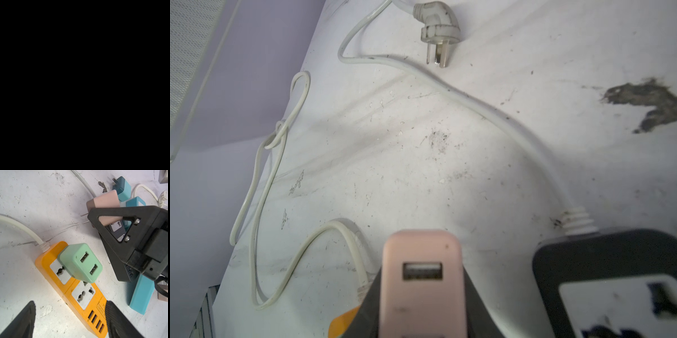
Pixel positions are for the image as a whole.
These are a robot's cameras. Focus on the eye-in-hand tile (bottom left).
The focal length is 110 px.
**Question:** How far does the pink plug at pixel column 104, row 200 sit from the gripper fingertips?
**Answer:** About 13.4 cm.

**Question:** Within 5 cm, is the end effector aimed at the orange strip at pixel column 49, row 254? (Y/N)
**Answer:** Y

**Question:** How big is the sideways gap from the hand to the green plug at pixel column 81, row 262, and which way?
**Answer:** Just about 1.0 cm right.

**Question:** How far is the green plug at pixel column 81, row 262 displaced vertically from the end effector's aim, in the end effector frame?
**Answer:** A correction of 2.2 cm up.

**Question:** how far ahead of the gripper tips is the green plug at pixel column 81, row 262 along its axis
**Answer:** Roughly 3.3 cm.

**Question:** how much further forward from fingertips to the orange strip at pixel column 49, row 254
**Answer:** 6.4 cm forward.

